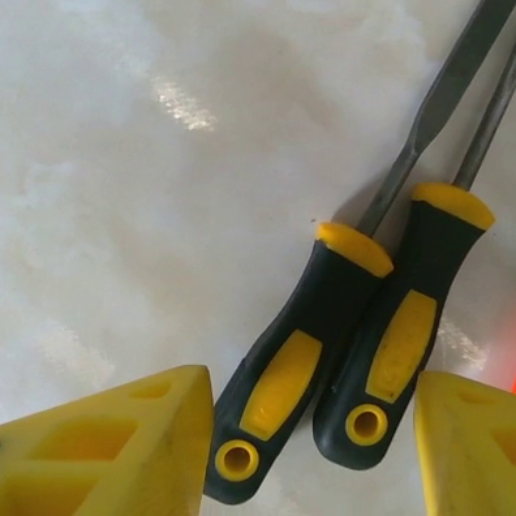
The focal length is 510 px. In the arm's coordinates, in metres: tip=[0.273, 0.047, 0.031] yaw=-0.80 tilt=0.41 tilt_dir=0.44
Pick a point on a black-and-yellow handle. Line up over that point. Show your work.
Black-and-yellow handle: at (358, 415)
Going straight down, the gripper lands at: (310, 381)
Error right in the image ≈ 0.009 m
Error up in the image ≈ -0.006 m
Image right, in the arm's axes = (cos(yaw), sin(yaw)) = (cos(-0.80), sin(-0.80)) = (0.697, -0.717)
Image up, in the arm's axes = (-sin(yaw), cos(yaw)) = (0.717, 0.697)
Move = error right × image right + error up × image up = 0.009 × (0.697, -0.717) + (-0.006) × (0.717, 0.697) = (0.002, -0.011) m
Goal = tip + move = (0.273, 0.047) + (0.002, -0.011) = (0.275, 0.036) m
Length of the move = √(0.002² + (-0.011)²) = 0.011 m
Lined up before the move (within 0.02 m)? 0.011 < 0.02, so yes
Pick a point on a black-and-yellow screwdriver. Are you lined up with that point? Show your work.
Black-and-yellow screwdriver: at (265, 398)
Going straight down, the gripper lands at: (310, 381)
Error right in the image ≈ -0.008 m
Error up in the image ≈ -0.003 m
Image right, in the arm's axes = (cos(yaw), sin(yaw)) = (cos(-0.80), sin(-0.80)) = (0.697, -0.717)
Image up, in the arm's axes = (-sin(yaw), cos(yaw)) = (0.717, 0.697)
Move = error right × image right + error up × image up = -0.008 × (0.697, -0.717) + (-0.003) × (0.717, 0.697) = (-0.008, 0.004) m
Goal = tip + move = (0.273, 0.047) + (-0.008, 0.004) = (0.265, 0.051) m
Length of the move = √((-0.008)² + 0.004²) = 0.009 m
Lined up (within 0.02 m)? 0.009 < 0.02, so yes
